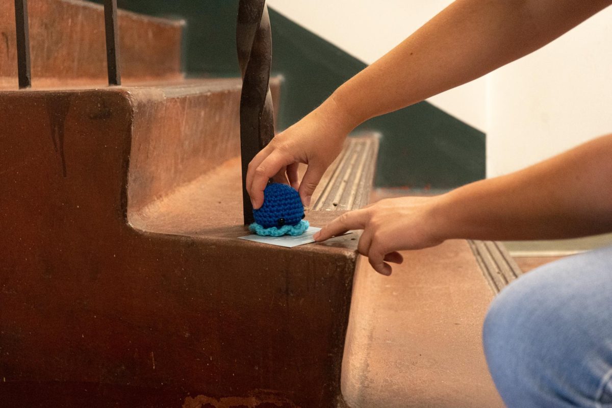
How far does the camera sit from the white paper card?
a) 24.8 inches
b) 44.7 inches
b) 44.7 inches
